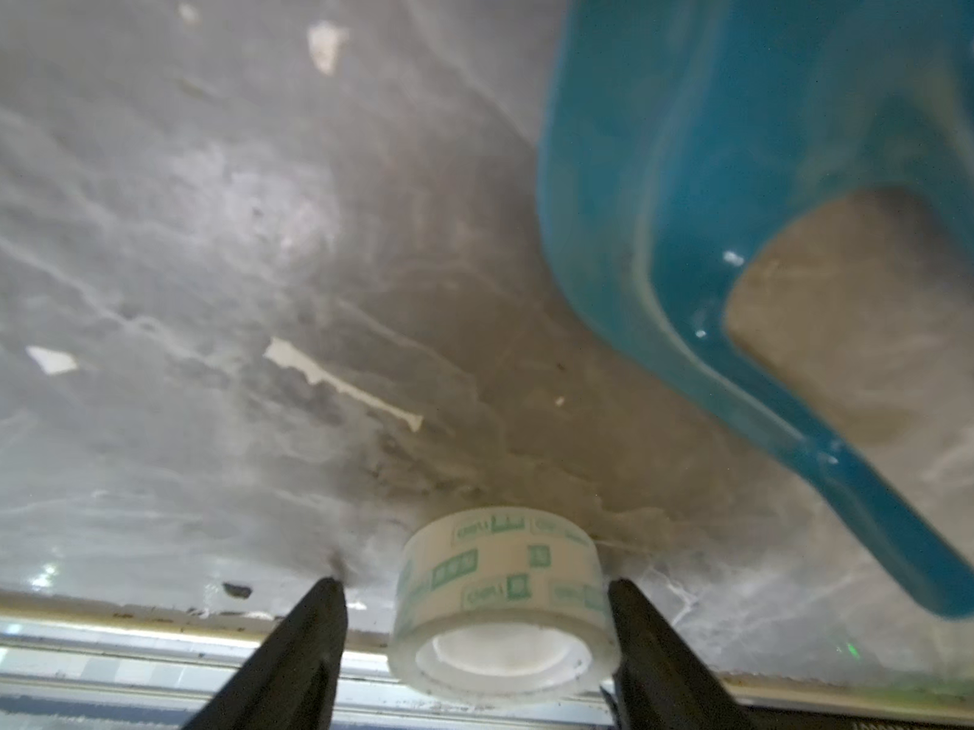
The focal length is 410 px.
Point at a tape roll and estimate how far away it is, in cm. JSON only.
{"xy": [531, 617], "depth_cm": 7.3}
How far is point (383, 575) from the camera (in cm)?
9.9
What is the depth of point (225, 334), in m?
0.060
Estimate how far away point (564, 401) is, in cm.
6.7
